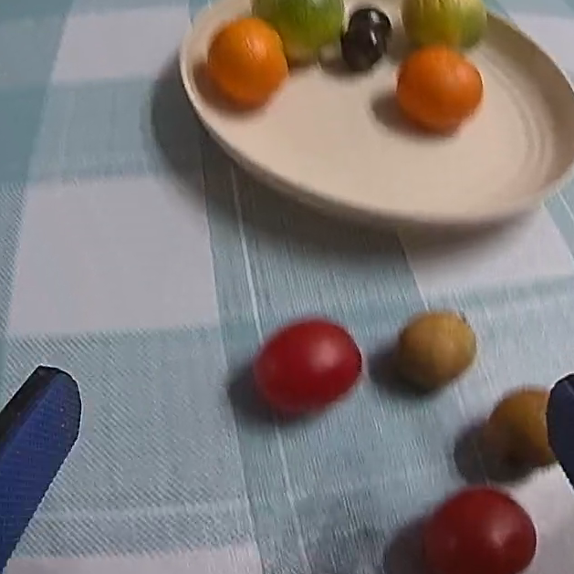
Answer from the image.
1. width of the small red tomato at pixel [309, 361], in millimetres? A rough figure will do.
33 millimetres
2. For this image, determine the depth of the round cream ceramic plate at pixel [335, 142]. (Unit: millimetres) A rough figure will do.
271 millimetres
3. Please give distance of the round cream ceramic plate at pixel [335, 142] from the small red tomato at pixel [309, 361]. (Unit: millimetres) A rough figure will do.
131 millimetres
